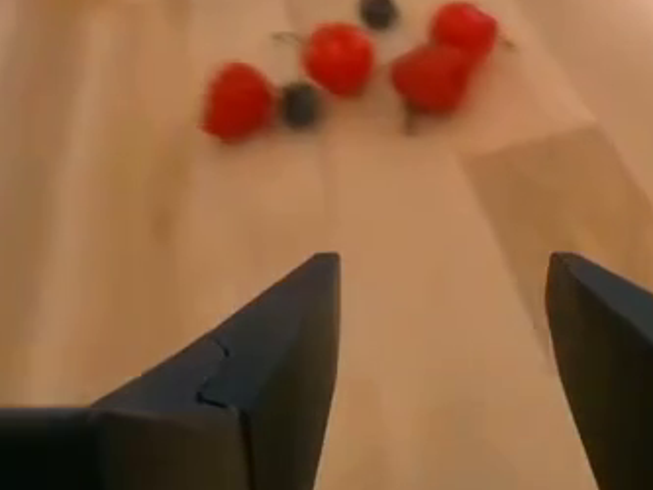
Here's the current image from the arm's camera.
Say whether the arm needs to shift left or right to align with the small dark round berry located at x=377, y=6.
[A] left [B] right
[A]
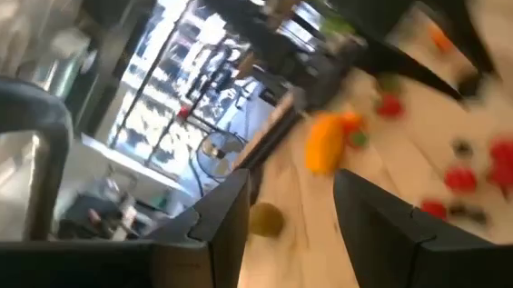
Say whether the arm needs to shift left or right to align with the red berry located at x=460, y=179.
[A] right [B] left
[A]
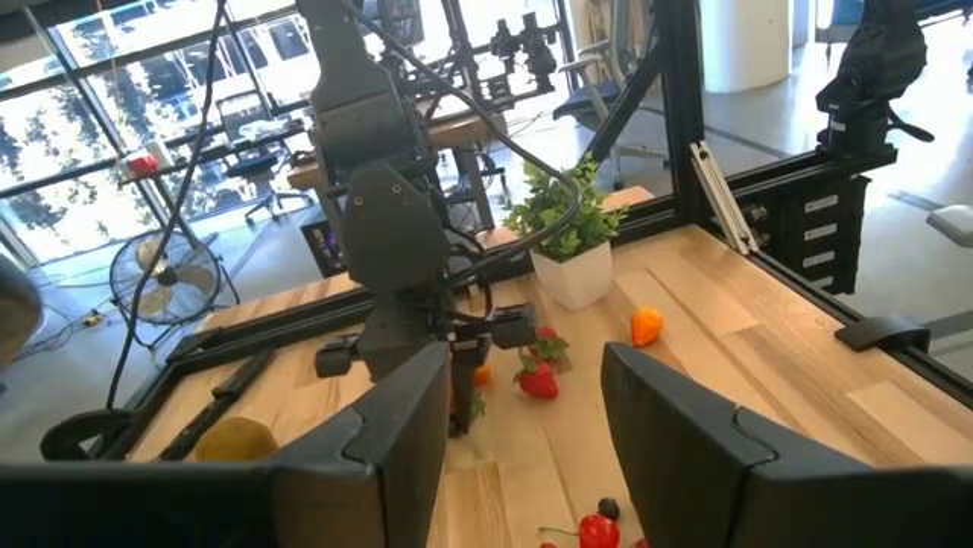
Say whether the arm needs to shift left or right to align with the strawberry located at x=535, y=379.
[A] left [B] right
[B]
